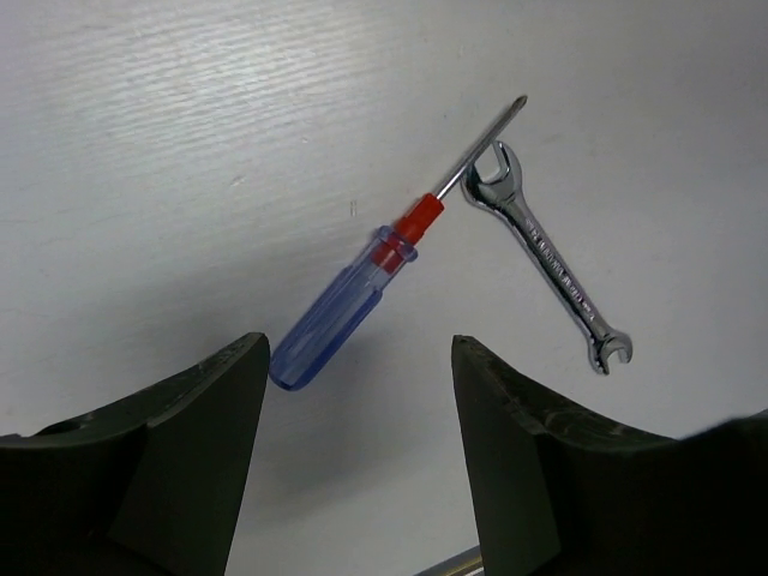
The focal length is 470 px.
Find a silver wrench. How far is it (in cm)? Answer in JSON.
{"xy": [499, 197], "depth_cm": 21.9}
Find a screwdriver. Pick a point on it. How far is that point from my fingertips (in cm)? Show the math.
Where the fingertips would meet: pixel (358, 345), depth ~ 14.9 cm
Screwdriver: pixel (351, 297), depth ~ 19.7 cm
Forward = object depth - fingertip depth = 19.7 - 14.9 = 4.8 cm
Right of the fingertips ~ -0.5 cm
Down from the fingertips ~ -1.5 cm
Total distance = sqrt(forward**2 + right**2 + down**2) = sqrt(4.8**2 + (-0.5)**2 + (-1.5)**2) = 5.1 cm
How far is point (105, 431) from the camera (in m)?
0.074
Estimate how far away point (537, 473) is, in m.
0.070
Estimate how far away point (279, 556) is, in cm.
23.0
